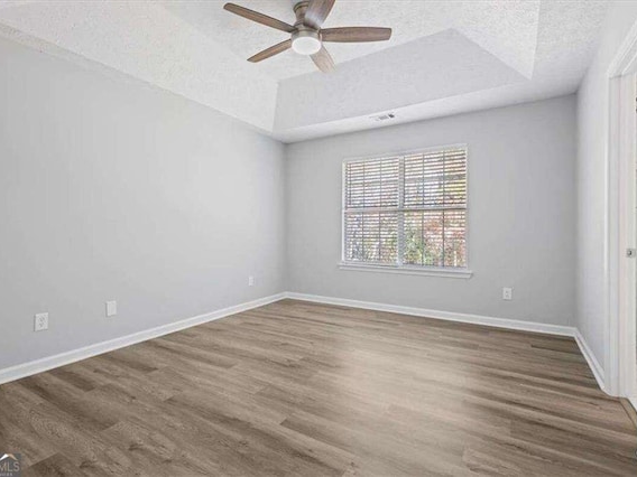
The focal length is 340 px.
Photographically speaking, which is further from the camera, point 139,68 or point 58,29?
point 139,68

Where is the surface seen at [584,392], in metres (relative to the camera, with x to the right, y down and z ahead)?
(1.77, 1.02, 2.32)

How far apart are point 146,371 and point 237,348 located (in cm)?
78

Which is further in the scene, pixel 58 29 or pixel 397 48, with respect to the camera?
pixel 397 48

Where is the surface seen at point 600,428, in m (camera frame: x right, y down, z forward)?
(1.53, 1.03, 1.90)

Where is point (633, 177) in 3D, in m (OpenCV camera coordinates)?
(1.97, -0.38, 2.20)

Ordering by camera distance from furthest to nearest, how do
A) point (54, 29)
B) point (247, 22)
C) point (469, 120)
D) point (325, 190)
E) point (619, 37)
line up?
point (325, 190) > point (469, 120) > point (247, 22) > point (54, 29) > point (619, 37)

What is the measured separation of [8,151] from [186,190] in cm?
160

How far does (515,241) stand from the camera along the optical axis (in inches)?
152

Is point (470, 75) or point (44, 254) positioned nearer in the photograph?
point (44, 254)

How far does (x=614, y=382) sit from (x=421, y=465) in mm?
1585

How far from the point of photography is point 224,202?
4.36m

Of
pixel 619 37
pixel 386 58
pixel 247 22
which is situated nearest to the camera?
pixel 619 37

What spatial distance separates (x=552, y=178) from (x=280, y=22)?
123 inches

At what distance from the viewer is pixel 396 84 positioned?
364cm

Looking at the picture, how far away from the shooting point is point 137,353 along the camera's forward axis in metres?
3.02

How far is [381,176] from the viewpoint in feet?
15.6

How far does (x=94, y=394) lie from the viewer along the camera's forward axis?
222 cm

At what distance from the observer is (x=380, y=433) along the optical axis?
5.99 ft

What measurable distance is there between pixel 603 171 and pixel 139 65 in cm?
378

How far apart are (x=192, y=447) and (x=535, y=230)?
3.80 metres

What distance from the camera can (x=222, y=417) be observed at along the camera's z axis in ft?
6.47

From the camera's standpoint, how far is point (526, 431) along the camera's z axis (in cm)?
186
